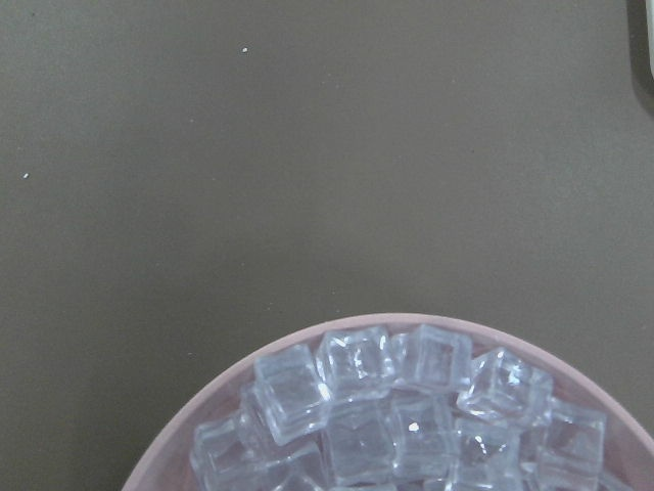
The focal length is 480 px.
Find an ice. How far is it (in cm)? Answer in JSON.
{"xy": [353, 358], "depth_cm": 16.9}
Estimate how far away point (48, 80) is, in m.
0.306
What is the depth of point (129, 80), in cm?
30.7
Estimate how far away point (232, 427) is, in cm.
17.7
